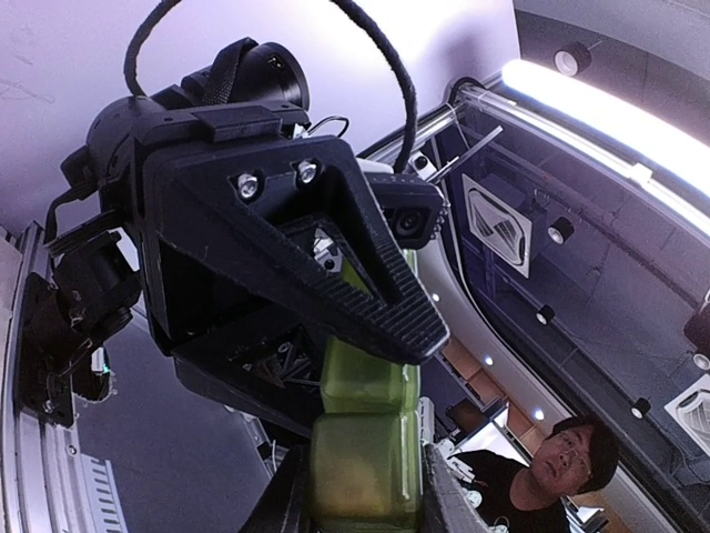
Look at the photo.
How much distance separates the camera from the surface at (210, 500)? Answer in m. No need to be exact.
0.43
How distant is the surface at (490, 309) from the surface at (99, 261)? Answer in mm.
5204
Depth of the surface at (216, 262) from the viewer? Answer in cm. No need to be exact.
9
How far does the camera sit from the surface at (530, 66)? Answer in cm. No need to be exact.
58
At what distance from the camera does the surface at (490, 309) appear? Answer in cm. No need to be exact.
505
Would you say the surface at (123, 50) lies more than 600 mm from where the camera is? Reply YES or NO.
NO
